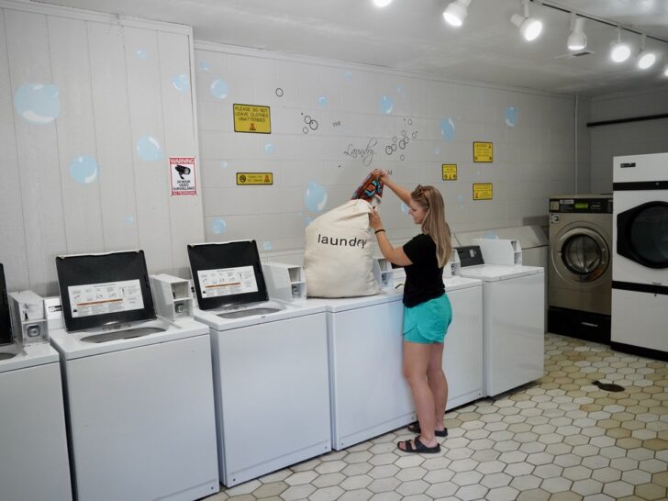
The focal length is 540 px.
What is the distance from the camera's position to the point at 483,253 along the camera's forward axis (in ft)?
14.6

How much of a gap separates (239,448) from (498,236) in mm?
3457

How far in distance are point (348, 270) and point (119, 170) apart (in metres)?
1.43

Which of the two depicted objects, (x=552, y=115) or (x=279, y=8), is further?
(x=552, y=115)

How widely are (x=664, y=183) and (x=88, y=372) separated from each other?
436 cm

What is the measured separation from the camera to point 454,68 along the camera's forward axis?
452cm

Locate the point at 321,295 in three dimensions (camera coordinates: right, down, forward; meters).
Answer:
(-0.08, 0.28, 3.25)

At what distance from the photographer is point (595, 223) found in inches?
201

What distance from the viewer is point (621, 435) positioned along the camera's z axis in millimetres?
3199

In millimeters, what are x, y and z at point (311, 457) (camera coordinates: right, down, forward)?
(-127, 1169, 3023)

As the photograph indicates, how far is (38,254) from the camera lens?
2.84m

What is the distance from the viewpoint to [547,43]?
384 cm

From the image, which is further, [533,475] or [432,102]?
[432,102]

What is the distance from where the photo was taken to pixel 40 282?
2.85 metres

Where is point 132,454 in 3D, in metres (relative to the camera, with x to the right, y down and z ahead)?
(-0.91, 0.92, 2.41)

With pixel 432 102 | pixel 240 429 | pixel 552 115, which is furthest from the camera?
pixel 552 115

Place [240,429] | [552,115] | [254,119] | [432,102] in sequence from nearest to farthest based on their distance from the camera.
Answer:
[240,429] < [254,119] < [432,102] < [552,115]

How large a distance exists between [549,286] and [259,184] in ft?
11.2

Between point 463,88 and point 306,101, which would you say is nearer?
point 306,101

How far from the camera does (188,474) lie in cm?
259

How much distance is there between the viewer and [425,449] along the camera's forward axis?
306 centimetres

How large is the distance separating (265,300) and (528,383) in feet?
7.10

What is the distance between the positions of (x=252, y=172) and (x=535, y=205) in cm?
338
